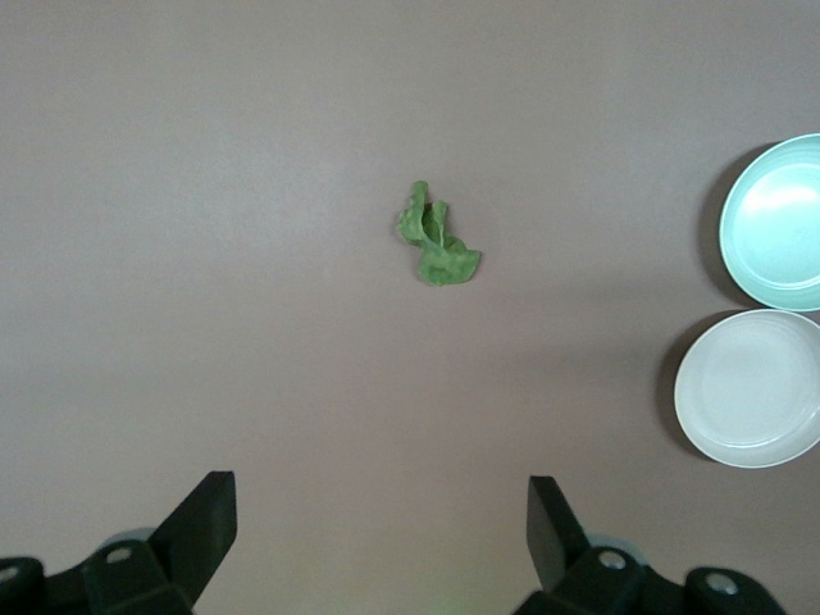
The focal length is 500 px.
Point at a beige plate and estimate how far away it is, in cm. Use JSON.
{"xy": [750, 388], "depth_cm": 60.9}
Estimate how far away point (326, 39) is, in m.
0.570
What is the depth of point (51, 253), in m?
0.623
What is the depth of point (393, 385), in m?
0.633
